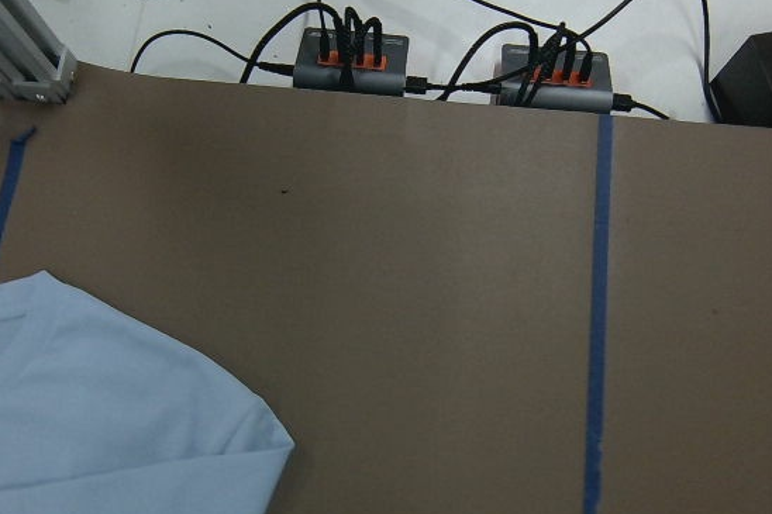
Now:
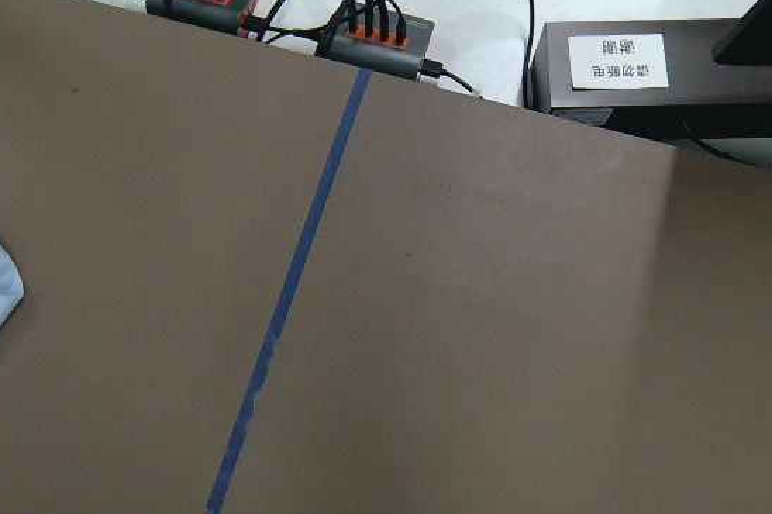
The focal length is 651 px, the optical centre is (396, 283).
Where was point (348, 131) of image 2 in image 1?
[608, 186]
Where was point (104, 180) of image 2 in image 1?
[350, 289]
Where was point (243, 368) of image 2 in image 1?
[575, 478]
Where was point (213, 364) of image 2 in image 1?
[539, 480]
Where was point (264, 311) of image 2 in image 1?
[578, 407]
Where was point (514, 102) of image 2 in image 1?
[706, 123]
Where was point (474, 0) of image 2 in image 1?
[631, 24]
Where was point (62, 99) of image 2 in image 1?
[273, 204]
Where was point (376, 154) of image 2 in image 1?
[646, 205]
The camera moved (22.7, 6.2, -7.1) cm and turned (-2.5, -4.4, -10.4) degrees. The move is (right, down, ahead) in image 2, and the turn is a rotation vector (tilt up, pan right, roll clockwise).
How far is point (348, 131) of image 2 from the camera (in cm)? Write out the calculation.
In image 1: (608, 186)
Lens distortion: small
With the camera's turn undone = (608, 186) rotated by (2.5, 4.4, 10.4) degrees = (683, 200)
Disparity in x = 683 − 348 = 335 px
Pixels from centre = 683 − 396 = 287 px
Depth = (focal length × move right − pixels from centre × move ahead) / disparity = (651 × 22.7 − 287 × (-7.1)) / 335 = (14777.7 − (-2037.7)) / 335 = 16815.4 / 335 = 50.2 cm
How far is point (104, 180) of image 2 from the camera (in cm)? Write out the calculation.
In image 1: (350, 289)
Lens distortion: small
With the camera's turn undone = (350, 289) rotated by (2.5, 4.4, 10.4) degrees = (402, 257)
Disparity in x = 402 − 104 = 298 px
Pixels from centre = 402 − 396 = 6 px
Depth = (focal length × move right − pixels from centre × move ahead) / disparity = (651 × 22.7 − 6 × (-7.1)) / 298 = (14777.7 − (-42.6)) / 298 = 14820.3 / 298 = 49.7 cm
